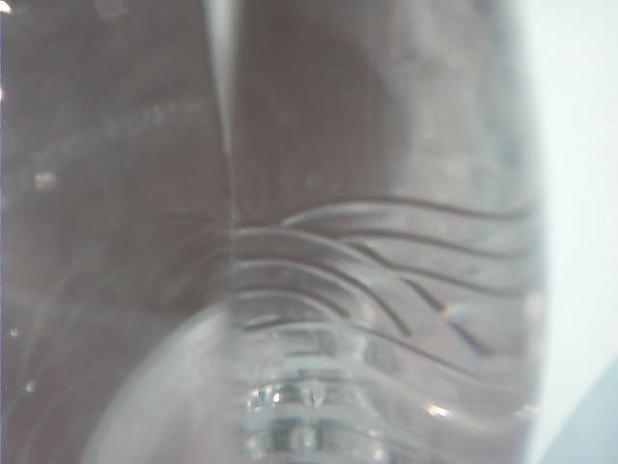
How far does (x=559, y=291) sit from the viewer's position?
0.184 metres

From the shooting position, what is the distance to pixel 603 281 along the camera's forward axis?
16.1 centimetres

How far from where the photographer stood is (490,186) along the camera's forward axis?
0.225 meters

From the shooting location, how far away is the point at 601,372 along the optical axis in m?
0.163

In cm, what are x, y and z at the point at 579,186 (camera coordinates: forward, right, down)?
(17.2, 10.3, -1.8)

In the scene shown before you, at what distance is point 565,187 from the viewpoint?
18.0 cm

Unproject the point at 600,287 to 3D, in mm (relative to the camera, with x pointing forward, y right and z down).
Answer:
(163, 105, 20)

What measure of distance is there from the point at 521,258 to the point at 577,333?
2.27 inches

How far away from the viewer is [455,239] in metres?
0.235

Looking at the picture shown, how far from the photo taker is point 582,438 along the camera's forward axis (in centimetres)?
17.2

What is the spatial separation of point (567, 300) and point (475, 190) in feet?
0.237

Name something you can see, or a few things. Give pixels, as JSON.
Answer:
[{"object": "bottle", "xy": [367, 291]}]

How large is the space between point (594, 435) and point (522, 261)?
8.6 centimetres

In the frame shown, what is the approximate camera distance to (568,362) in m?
0.179
